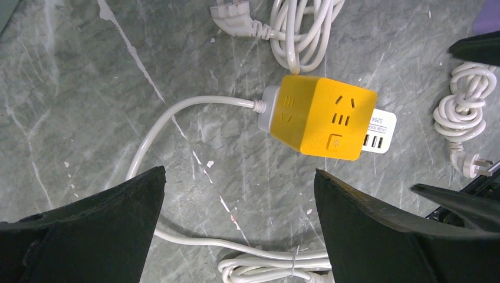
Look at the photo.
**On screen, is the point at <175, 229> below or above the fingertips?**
Below.

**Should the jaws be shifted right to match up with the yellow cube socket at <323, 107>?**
Yes.

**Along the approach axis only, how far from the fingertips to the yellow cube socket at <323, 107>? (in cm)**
Approx. 6.0 centimeters.

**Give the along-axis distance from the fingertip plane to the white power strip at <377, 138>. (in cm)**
Approx. 10.9 centimeters.

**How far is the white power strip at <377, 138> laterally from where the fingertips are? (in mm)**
152 millimeters right.

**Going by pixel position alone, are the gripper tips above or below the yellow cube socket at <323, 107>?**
Below.

